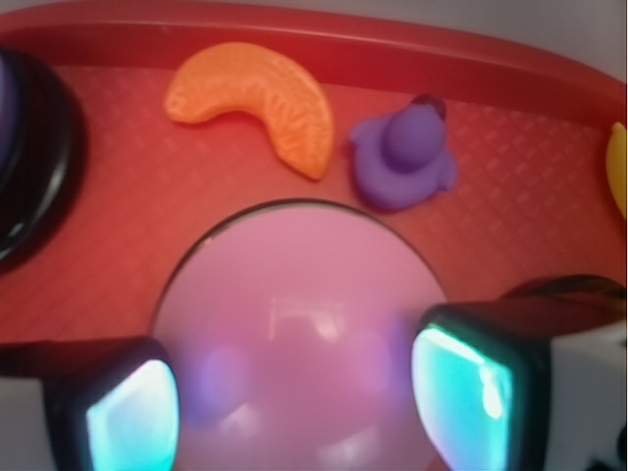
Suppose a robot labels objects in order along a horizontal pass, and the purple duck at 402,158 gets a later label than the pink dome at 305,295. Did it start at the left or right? left
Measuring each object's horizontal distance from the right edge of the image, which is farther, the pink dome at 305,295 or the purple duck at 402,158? the pink dome
